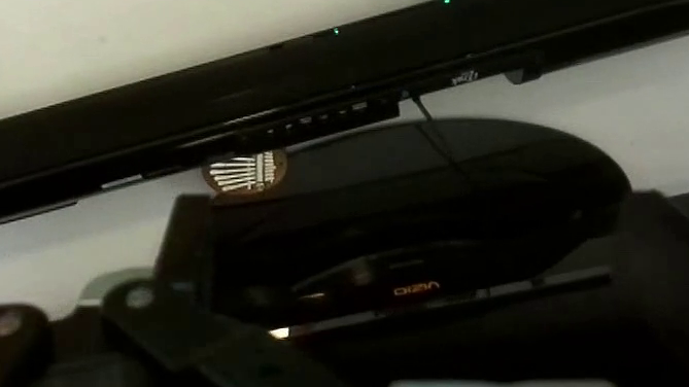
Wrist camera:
farther from viewpoint the point at x=564, y=12 vs the point at x=239, y=353:
The point at x=564, y=12
greater camera distance (the point at x=207, y=324, the point at x=577, y=108):
The point at x=577, y=108
depth of the point at x=523, y=289:
56.1 cm
point-to-point distance the point at x=207, y=324–the point at x=523, y=289:
48.0 cm
straight-line distance the point at x=341, y=203 to the point at x=239, y=353:
54.0 cm
the point at x=341, y=203 distance to camera:
63.5 cm
the point at x=549, y=99 distance from viewpoint:
62.6 cm
